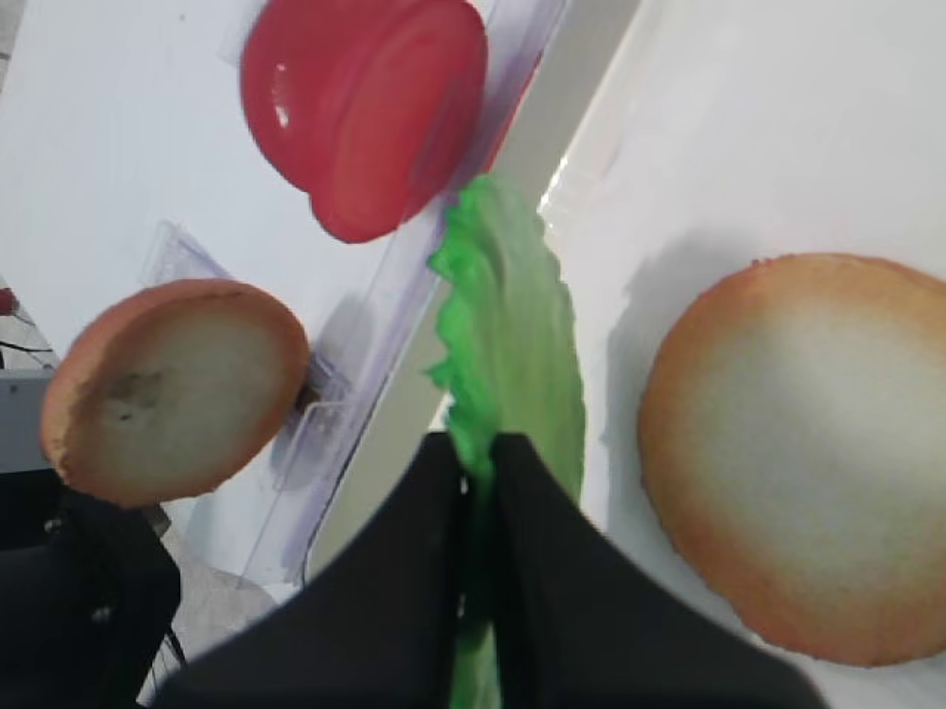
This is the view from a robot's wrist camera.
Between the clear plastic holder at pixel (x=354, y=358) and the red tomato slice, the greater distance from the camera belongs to the clear plastic holder.
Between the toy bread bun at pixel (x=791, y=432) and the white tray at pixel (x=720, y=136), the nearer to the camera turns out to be the toy bread bun.
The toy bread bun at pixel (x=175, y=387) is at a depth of twenty-five centimetres.
